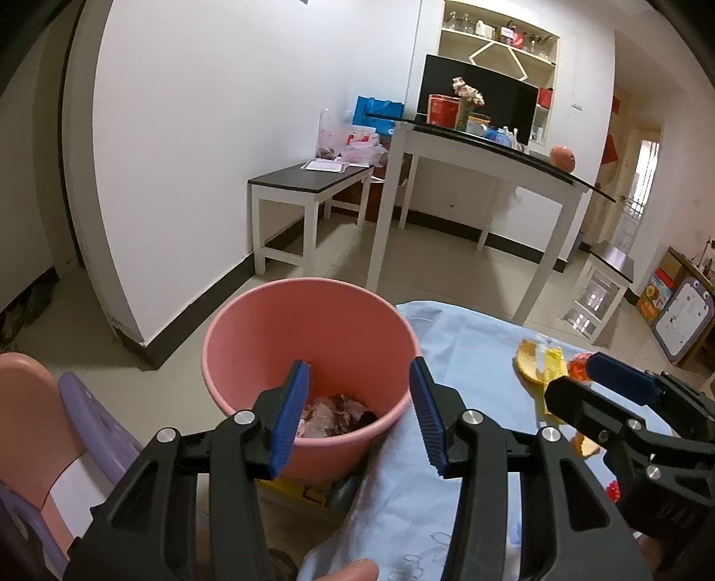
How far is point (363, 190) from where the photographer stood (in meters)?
1.720

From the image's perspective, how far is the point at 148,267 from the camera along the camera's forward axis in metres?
0.619

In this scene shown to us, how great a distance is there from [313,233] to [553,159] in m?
0.877

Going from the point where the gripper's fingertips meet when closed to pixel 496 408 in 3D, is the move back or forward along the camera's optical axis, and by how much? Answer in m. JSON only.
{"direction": "forward", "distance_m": 0.132}

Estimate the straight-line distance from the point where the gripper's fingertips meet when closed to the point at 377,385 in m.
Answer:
0.256

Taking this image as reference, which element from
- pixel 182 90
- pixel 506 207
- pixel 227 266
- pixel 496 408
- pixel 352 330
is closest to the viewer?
pixel 496 408

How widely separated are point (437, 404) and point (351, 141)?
186.0 cm

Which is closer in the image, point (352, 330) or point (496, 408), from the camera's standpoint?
point (496, 408)

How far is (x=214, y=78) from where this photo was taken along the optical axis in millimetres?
559

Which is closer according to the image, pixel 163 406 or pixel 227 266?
pixel 163 406

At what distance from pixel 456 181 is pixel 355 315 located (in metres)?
1.787

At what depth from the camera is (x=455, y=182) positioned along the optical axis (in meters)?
1.776

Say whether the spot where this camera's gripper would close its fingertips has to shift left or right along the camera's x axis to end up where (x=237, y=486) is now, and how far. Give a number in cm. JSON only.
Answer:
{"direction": "left", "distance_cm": 2.9}

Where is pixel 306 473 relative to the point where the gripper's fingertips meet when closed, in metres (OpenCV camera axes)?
(-0.060, 0.174, 0.138)

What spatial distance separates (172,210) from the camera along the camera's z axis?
0.651 metres

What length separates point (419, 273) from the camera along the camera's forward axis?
4.753ft

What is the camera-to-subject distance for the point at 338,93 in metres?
1.415

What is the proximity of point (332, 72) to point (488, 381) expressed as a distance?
67.57 inches

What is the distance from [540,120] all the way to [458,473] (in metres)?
2.201

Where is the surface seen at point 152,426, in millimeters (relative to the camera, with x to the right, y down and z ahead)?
(-598, 379, 560)

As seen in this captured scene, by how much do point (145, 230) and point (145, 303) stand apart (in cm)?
21.5

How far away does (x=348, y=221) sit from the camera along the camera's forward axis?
6.167ft

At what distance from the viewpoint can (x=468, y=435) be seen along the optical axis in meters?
0.071

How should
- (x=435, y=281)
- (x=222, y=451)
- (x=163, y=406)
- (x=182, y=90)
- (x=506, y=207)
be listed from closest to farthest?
(x=222, y=451)
(x=182, y=90)
(x=163, y=406)
(x=435, y=281)
(x=506, y=207)

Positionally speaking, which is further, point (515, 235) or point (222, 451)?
point (515, 235)

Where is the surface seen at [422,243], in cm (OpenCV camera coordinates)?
(41.8, -34.1, 176.6)

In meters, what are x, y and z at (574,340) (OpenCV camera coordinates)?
(1.188, 0.250, 1.159)
